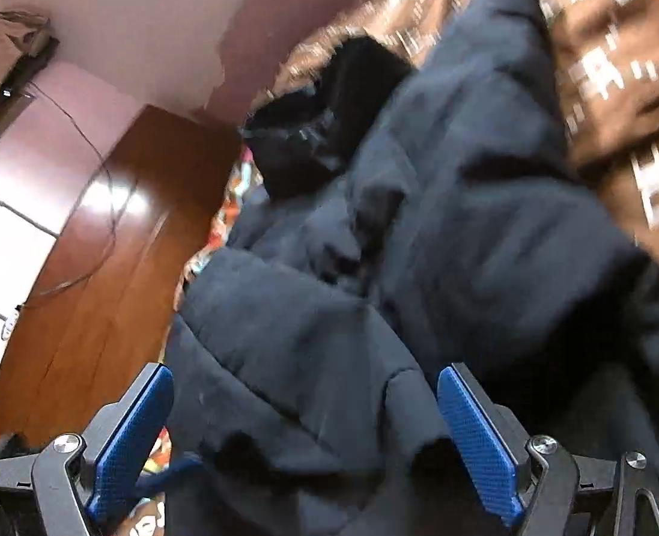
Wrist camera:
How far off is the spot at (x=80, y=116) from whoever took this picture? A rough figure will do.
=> I'd say 46 inches.
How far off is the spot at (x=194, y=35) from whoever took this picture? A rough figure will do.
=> I'd say 42 inches.
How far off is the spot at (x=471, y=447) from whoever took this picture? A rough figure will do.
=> I'd say 3 inches.
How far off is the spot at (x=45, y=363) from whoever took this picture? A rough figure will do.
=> I'd say 32 inches.
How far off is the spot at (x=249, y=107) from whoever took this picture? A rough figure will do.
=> I'd say 53 inches.
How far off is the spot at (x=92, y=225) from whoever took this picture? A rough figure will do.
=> I'd say 41 inches.
